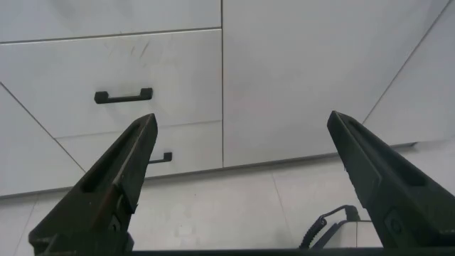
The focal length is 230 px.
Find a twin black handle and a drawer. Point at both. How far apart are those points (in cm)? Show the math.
Twin black handle: at (102, 95), depth ≈ 42.1 cm
Drawer: at (55, 71), depth ≈ 38.6 cm
Difference across the image ≈ 7.0 cm
Depth difference = 42.1 - 38.6 = 3.5 cm
Distance = sqrt(difference across the image^2 + depth difference^2) = sqrt(7.0^2 + 3.5^2) = 7.8 cm
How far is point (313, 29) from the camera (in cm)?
39.4
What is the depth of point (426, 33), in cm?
44.0
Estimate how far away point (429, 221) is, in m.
0.068
